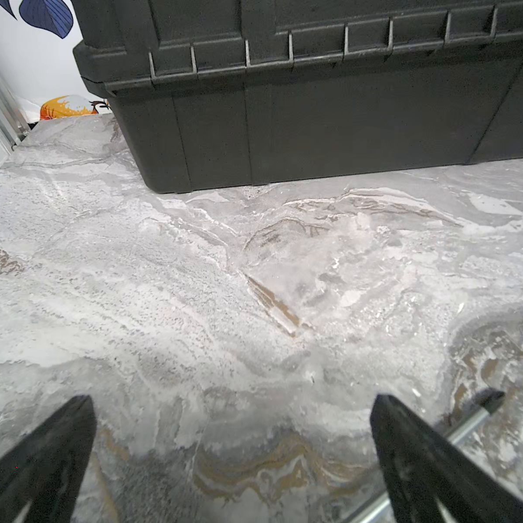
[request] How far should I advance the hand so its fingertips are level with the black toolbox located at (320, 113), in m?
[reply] 0.155 m along the approach axis.
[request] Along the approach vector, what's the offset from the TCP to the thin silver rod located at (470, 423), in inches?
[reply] 0.9 in along the approach axis.
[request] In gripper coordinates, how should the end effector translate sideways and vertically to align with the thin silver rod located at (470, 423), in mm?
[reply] Move 107 mm to the right and 39 mm down.
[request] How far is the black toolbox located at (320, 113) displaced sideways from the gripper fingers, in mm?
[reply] Close to 59 mm to the right.
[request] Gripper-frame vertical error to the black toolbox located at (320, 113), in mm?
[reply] The up/down move of the end effector in its own frame that lines it up with the black toolbox located at (320, 113) is 74 mm up.
